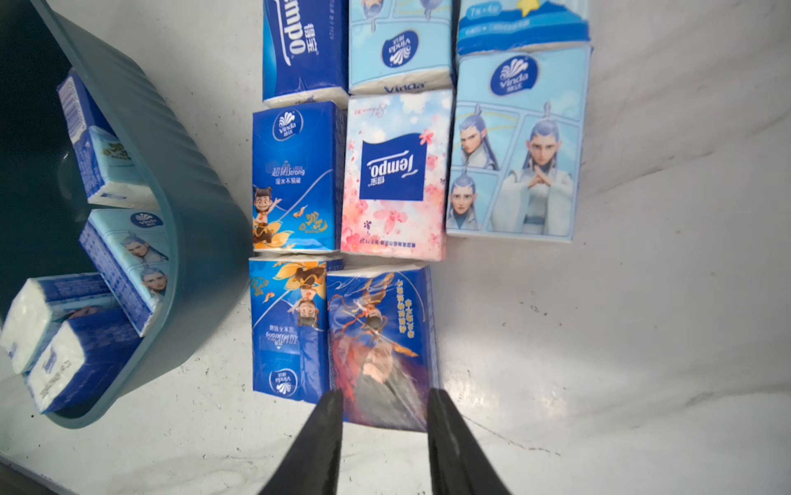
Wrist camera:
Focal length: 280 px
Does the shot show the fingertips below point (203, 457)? No.
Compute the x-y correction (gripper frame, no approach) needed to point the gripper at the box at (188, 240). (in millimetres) Approximately 96 millimetres left and 31 millimetres up.
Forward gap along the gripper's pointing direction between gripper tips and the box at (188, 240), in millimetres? Close to 58 millimetres.
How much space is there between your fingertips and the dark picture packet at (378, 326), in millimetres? Around 43 millimetres, I'd say.
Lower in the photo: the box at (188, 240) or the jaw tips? In the photo, the jaw tips appear lower than the box at (188, 240).
